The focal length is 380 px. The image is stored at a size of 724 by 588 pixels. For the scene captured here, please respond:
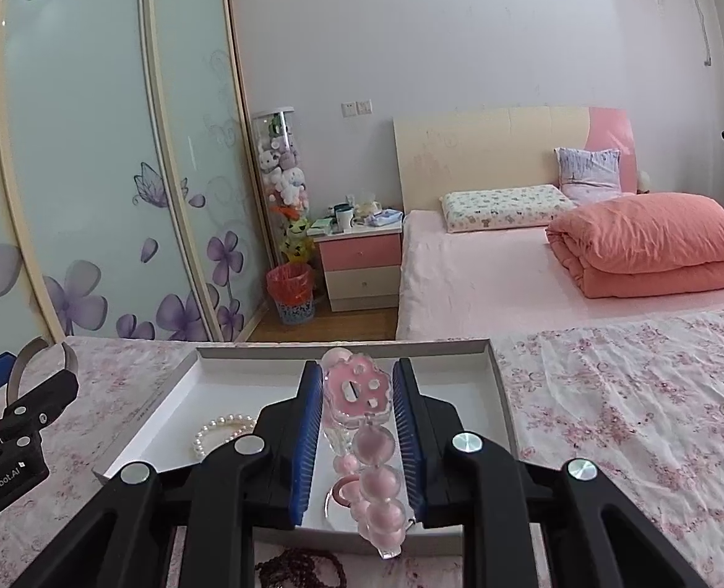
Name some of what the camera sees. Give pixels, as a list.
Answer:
- pink bead bracelet (377, 468)
- dark red bead bracelet (300, 573)

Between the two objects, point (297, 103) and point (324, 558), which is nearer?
point (324, 558)

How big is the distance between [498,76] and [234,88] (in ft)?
5.135

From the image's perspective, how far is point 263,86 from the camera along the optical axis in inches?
80.01

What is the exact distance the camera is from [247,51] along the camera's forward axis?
1.938 m

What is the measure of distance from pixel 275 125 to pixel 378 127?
590mm

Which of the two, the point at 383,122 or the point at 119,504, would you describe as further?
the point at 383,122

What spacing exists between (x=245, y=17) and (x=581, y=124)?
2.142 metres

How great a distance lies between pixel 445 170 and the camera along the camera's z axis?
2.031 m

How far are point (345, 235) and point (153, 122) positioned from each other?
43.75 inches

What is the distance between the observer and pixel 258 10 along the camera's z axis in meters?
1.816

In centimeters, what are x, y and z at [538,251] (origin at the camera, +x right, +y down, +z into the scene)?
(70.5, -16.4, 140.5)

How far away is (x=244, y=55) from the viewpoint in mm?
1952

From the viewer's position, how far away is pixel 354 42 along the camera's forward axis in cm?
186.1

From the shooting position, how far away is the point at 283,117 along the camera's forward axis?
1936 mm

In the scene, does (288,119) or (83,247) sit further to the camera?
(288,119)

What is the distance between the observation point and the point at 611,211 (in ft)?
3.451

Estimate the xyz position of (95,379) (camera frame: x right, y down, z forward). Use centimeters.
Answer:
(-36.9, 12.5, 42.8)
